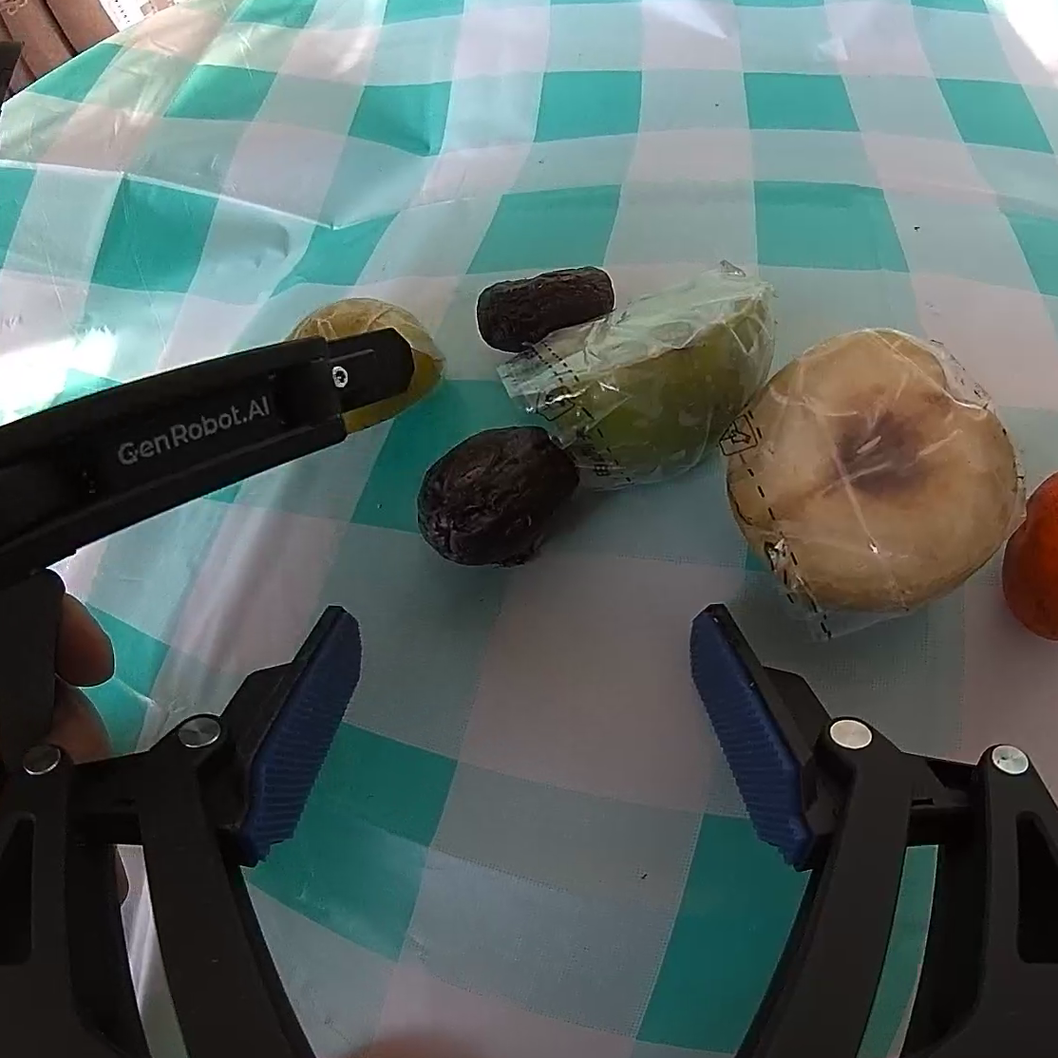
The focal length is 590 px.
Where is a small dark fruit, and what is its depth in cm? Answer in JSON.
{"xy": [487, 497], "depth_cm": 13.1}
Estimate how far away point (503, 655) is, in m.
0.14
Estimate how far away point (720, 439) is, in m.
0.12
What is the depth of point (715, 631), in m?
0.10
